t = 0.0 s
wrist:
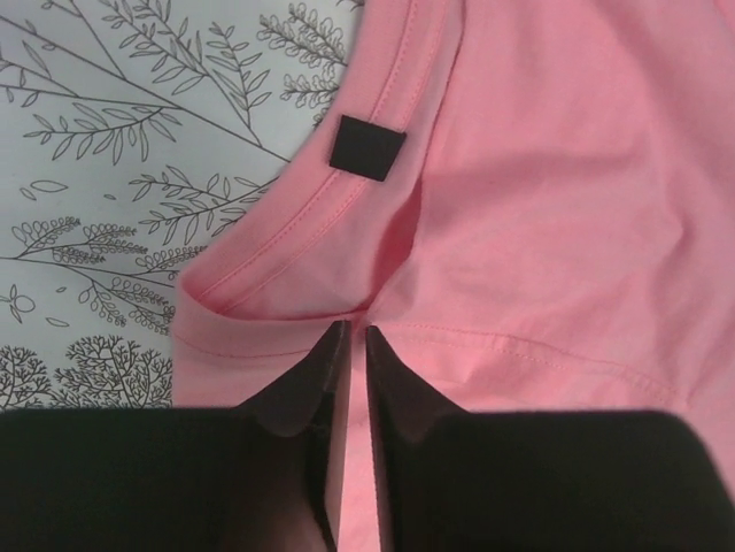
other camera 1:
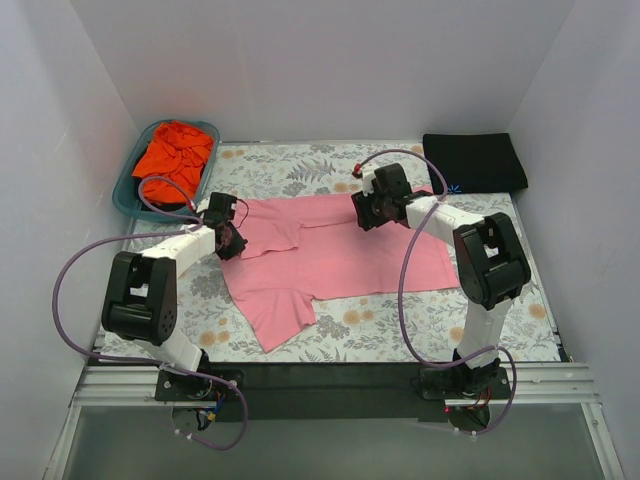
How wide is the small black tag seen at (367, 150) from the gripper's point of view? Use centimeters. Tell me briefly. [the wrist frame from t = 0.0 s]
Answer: The physical width of the small black tag seen at (367, 150) comes out to 2.0 cm.
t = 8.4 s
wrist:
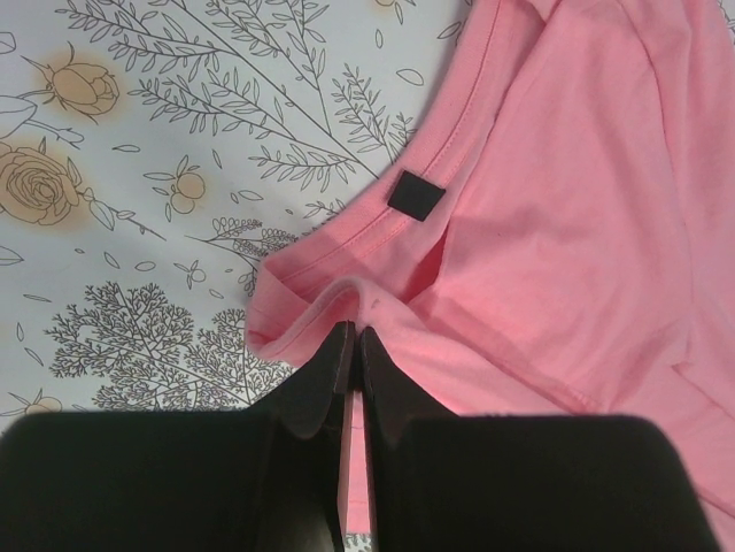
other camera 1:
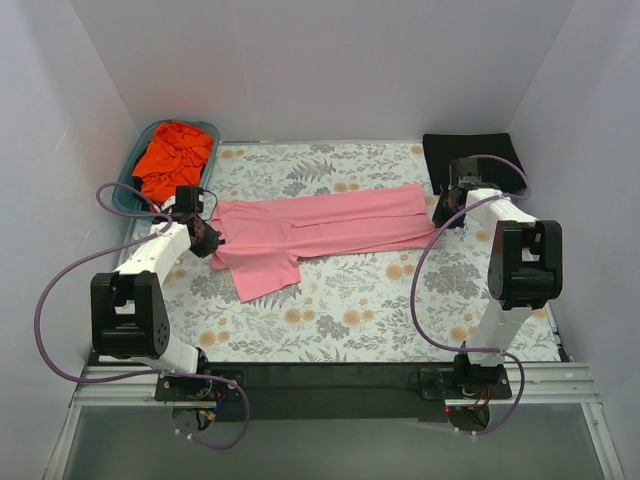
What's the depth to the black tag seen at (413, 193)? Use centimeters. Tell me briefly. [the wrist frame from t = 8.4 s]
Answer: The depth of the black tag seen at (413, 193) is 18.4 cm.
